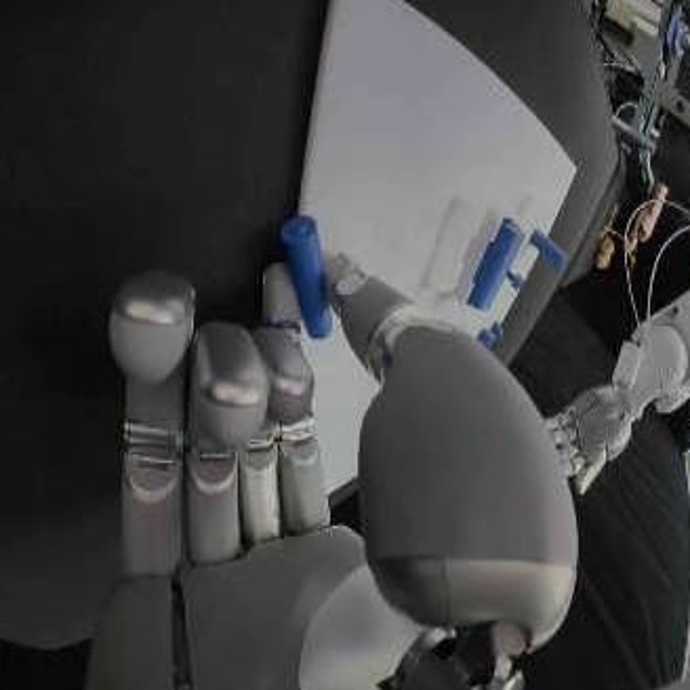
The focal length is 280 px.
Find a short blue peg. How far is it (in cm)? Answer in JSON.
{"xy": [308, 274], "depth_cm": 12.0}
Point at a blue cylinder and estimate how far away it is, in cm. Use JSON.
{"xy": [497, 261], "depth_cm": 18.1}
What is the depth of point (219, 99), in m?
0.07
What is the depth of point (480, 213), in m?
0.18
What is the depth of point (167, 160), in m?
0.07
